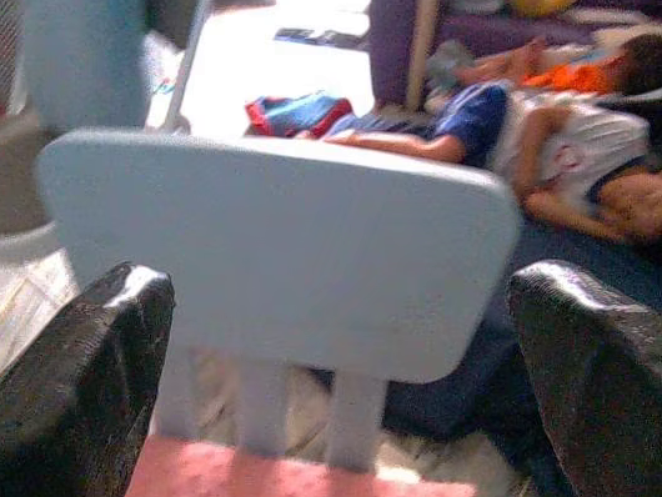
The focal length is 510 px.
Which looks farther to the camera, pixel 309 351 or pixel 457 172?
pixel 309 351

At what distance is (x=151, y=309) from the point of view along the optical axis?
0.088m

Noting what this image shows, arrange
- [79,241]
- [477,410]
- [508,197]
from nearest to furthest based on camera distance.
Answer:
[508,197] → [79,241] → [477,410]

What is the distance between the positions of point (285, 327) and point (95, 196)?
0.608 ft

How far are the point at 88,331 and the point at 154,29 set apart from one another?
0.749 metres

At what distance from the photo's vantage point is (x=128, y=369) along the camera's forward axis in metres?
0.077

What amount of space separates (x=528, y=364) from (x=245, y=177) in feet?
0.975

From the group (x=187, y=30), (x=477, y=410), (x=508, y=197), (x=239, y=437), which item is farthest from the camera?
(x=477, y=410)

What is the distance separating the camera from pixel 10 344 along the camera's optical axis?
98.3 centimetres

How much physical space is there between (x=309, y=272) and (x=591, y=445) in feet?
1.065

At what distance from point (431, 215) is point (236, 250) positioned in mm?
150

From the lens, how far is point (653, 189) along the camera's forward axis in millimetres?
912

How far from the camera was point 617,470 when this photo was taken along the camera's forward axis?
0.240 ft

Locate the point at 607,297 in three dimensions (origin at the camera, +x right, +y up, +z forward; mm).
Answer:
(43, -8, 82)

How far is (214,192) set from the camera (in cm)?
37.8

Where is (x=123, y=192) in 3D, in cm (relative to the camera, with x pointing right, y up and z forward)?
(-16.1, 4.3, 38.7)

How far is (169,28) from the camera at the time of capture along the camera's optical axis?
692 millimetres

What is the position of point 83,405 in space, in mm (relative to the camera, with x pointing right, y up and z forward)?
(-31, -20, 62)

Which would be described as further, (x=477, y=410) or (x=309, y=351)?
(x=477, y=410)

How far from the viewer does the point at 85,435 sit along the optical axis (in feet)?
0.207

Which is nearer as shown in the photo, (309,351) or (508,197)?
(508,197)

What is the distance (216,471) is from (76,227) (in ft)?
0.811

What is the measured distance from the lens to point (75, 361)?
63 millimetres
